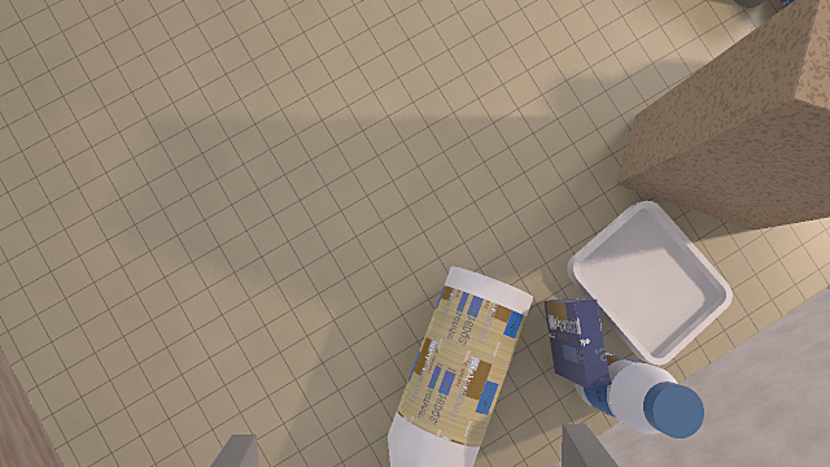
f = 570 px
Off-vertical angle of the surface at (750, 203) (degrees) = 0°
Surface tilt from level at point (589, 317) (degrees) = 0°
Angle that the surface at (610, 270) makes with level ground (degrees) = 0°
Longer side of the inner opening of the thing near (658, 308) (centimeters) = 9.6 centimetres
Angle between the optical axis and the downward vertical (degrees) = 7°
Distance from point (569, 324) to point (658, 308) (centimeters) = 10.3 centimetres
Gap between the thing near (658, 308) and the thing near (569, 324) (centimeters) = 1.4 centimetres
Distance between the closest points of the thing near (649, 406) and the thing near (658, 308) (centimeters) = 1.2 centimetres
